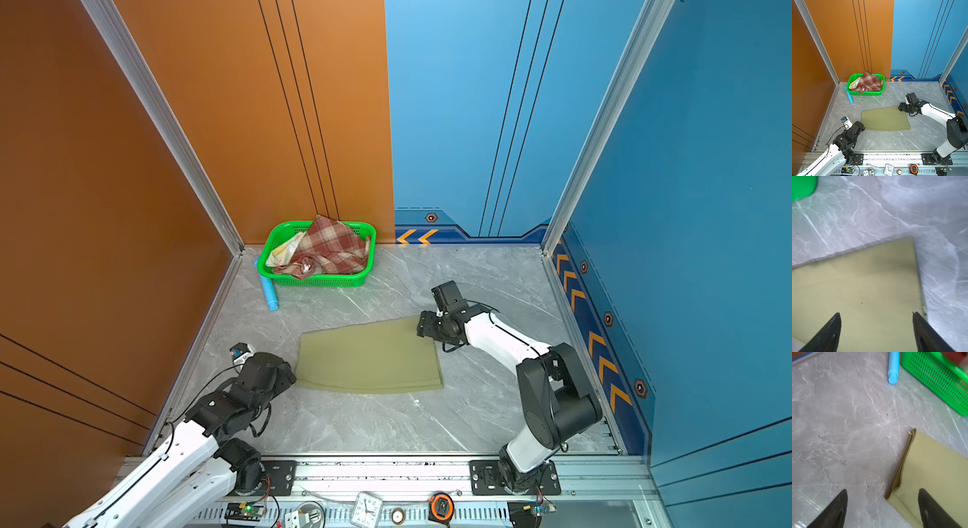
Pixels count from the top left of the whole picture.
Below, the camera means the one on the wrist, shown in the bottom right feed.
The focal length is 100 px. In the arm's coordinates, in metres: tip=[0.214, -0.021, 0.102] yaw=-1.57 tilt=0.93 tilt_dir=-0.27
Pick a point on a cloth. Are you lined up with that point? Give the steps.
Cloth: at (952, 481)
Going straight down, the gripper lands at: (865, 490)
Offset right in the image ≈ 0.211 m
Offset up in the image ≈ 0.014 m
Image right, in the arm's axes = (cos(yaw), sin(yaw)) = (cos(-1.57), sin(-1.57)) = (0.001, -1.000)
Image up, in the arm's axes = (-sin(yaw), cos(yaw)) = (1.000, 0.001)
Move = offset right × image right + offset up × image up = 0.211 × (0.001, -1.000) + 0.014 × (1.000, 0.001) = (0.014, -0.211) m
Goal = tip + move = (0.214, -0.021) + (0.014, -0.211) = (0.228, -0.232) m
Distance to move = √(0.014² + (-0.211)²) = 0.211 m
Lined up (within 0.02 m)? 0.211 ≥ 0.02, so no
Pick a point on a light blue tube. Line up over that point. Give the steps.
Light blue tube: at (893, 367)
Going straight down, the gripper lands at: (865, 490)
Offset right in the image ≈ 0.054 m
Offset up in the image ≈ 0.296 m
Image right, in the arm's axes = (cos(yaw), sin(yaw)) = (cos(-1.57), sin(-1.57)) = (0.001, -1.000)
Image up, in the arm's axes = (-sin(yaw), cos(yaw)) = (1.000, 0.001)
Move = offset right × image right + offset up × image up = 0.054 × (0.001, -1.000) + 0.296 × (1.000, 0.001) = (0.296, -0.054) m
Goal = tip + move = (0.214, -0.021) + (0.296, -0.054) = (0.510, -0.075) m
Distance to move = √(0.296² + (-0.054)²) = 0.301 m
Lined up before the move (within 0.02 m)? 0.301 ≥ 0.02, so no
